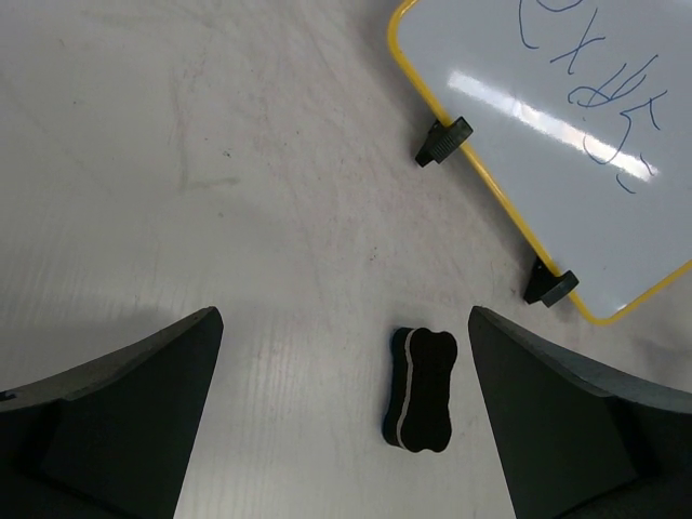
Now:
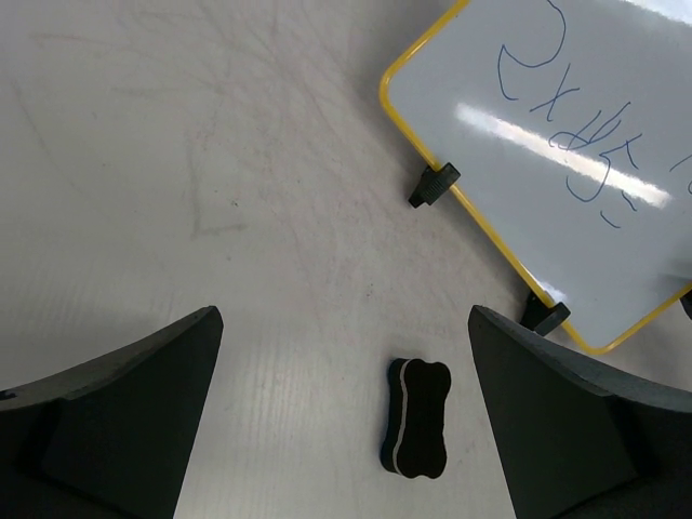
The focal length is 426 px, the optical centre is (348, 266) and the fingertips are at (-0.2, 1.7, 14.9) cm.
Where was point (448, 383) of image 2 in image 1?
[454, 354]
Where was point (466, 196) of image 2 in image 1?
[476, 155]
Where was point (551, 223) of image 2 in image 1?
[565, 187]
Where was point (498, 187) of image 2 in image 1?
[512, 146]
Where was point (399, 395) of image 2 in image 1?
[403, 365]
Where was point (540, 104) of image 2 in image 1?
[561, 54]
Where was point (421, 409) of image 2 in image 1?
[426, 380]
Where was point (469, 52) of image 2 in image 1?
out of view
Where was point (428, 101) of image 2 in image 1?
[441, 46]
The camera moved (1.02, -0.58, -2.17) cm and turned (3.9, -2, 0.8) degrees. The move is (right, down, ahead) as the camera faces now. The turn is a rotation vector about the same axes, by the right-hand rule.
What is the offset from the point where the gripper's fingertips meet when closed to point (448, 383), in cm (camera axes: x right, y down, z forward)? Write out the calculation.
Same point in image 1: (454, 354)
Lens distortion: small
With the camera's turn undone = (454, 354) rotated by (-3.9, 2, -0.8) degrees = (473, 384)
Parallax in x = 473 - 448 = 25 px
Pixels from centre = 473 - 348 = 125 px
Depth = (focal length * move right - pixels from centre * move ahead) / parallax = (426 * 1.02 - 125 * (-2.17)) / 25 = (434.52 - (-271.25)) / 25 = 705.77 / 25 = 28.2 cm
Right of the camera = (x - centre x) * depth / focal length = (448 - 348) * 28.2 / 426 = 6.6 cm
Down from the camera = (y - centre y) * depth / focal length = (383 - 266) * 28.2 / 426 = 7.7 cm
From the fingertips = (right, down, depth) - fingertips = (6.6, 7.7, 28.2) - (-0.2, 1.7, 14.9) = (6.8, 6.0, 13.3) cm
Between the fingers? no
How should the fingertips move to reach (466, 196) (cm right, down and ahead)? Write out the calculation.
Same point in image 1: (476, 155)
Lens distortion: small
With the camera's turn undone = (476, 155) rotated by (-3.9, 2, -0.8) degrees = (489, 183)
Parallax in x = 489 - 466 = 23 px
Pixels from centre = 489 - 348 = 141 px
Depth = (focal length * move right - pixels from centre * move ahead) / parallax = (426 * 1.02 - 141 * (-2.17)) / 23 = (434.52 - (-305.97)) / 23 = 740.49 / 23 = 32.2 cm
Right of the camera = (x - centre x) * depth / focal length = (466 - 348) * 32.2 / 426 = 8.9 cm
Down from the camera = (y - centre y) * depth / focal length = (196 - 266) * 32.2 / 426 = -5.3 cm
From the fingertips = (right, down, depth) - fingertips = (8.9, -5.3, 32.2) - (-0.2, 1.7, 14.9) = (9.1, -7.0, 17.3) cm
Between the fingers? no
